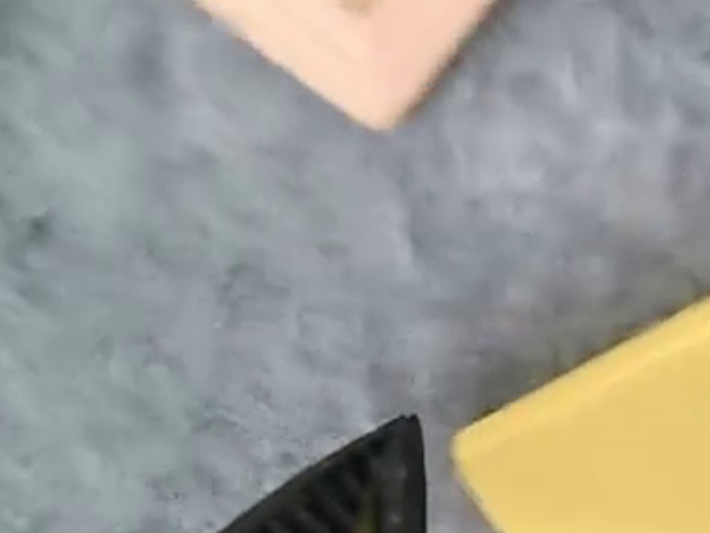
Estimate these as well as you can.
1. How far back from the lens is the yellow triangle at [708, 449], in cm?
12.0 centimetres
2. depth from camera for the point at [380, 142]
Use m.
0.122 metres
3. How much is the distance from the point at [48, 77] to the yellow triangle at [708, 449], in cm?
9.8 centimetres
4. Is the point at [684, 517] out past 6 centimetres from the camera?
yep
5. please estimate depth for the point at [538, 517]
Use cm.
12.9 centimetres
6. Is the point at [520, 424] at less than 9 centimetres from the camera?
nope
